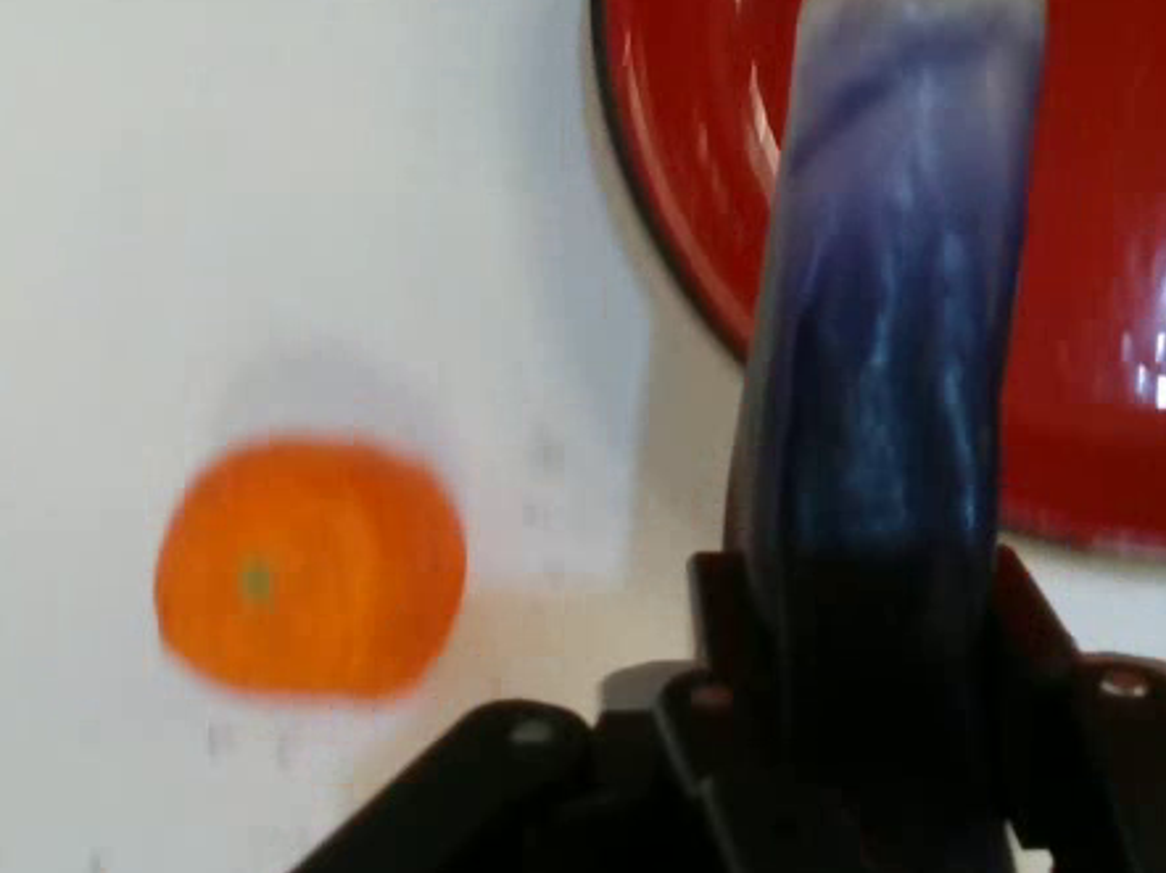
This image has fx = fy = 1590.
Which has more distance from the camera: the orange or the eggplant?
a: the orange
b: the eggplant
a: the orange
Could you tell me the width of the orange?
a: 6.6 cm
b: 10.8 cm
a: 6.6 cm
